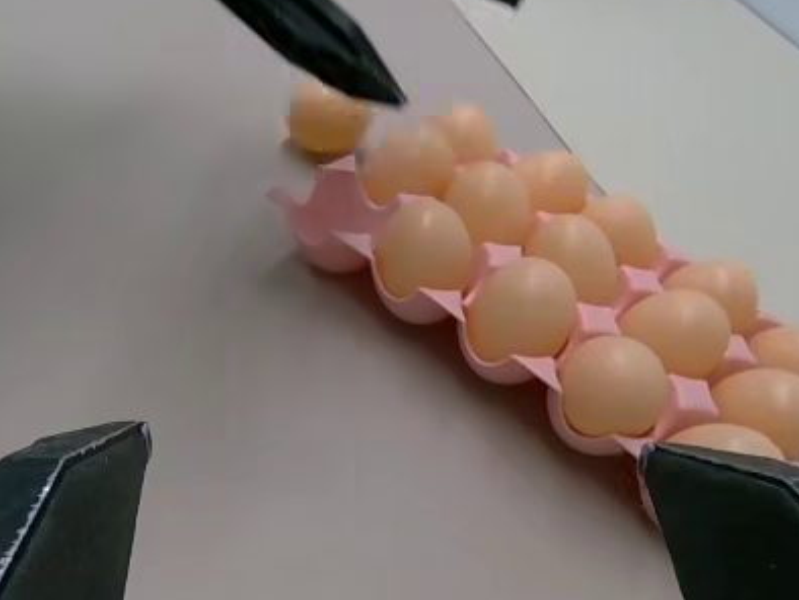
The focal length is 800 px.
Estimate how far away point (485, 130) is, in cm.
37.4
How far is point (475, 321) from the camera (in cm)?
30.1
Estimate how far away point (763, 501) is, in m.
0.076
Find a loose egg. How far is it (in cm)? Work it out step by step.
Pixel: (327, 118)
Endpoints: (290, 110), (360, 136)
Size in the image = sqrt((360 - 290)**2 + (136 - 110)**2) = 75 px
True size ~ 3.7 cm
Distance = focal length * true size / size in the image = 800 * 3.7 / 75 = 39.5 cm
